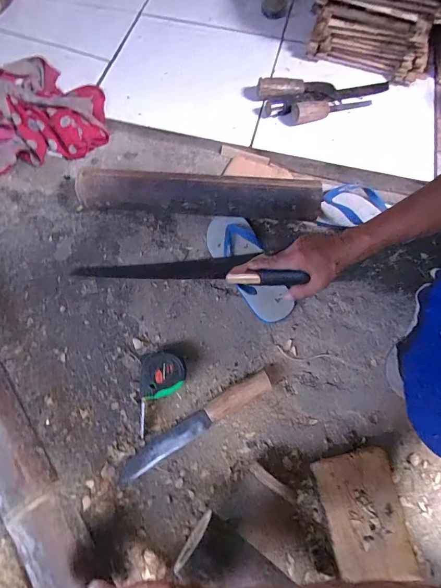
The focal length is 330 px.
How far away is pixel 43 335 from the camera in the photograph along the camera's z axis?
24.61 inches

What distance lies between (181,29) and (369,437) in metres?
1.049

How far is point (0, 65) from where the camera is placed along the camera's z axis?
2.592 feet

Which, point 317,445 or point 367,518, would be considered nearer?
point 367,518

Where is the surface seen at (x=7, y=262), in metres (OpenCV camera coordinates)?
(-0.435, -0.063, 0.677)

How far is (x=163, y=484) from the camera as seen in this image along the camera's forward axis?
21.21 inches

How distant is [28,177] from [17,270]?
22.4 centimetres

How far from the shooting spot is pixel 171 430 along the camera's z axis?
22.41 inches

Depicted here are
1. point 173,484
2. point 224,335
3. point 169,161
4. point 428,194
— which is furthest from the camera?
point 169,161

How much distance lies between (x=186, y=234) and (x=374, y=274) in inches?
15.61

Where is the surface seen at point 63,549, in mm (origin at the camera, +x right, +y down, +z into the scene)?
(-205, 335, 435)

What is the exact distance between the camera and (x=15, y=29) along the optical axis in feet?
2.829

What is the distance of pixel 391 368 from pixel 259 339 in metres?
0.241

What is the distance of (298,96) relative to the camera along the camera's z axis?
0.763 metres

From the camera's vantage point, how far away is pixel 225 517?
515mm

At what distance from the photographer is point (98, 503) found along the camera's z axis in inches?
20.64

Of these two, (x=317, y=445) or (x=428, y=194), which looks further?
(x=317, y=445)

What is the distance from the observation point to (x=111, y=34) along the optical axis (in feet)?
3.157

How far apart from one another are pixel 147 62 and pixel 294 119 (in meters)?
0.399

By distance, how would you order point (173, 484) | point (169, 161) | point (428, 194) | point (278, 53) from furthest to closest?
point (278, 53), point (169, 161), point (173, 484), point (428, 194)

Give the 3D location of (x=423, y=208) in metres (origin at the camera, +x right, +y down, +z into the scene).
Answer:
(0.291, -0.123, 0.478)

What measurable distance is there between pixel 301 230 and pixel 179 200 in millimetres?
260
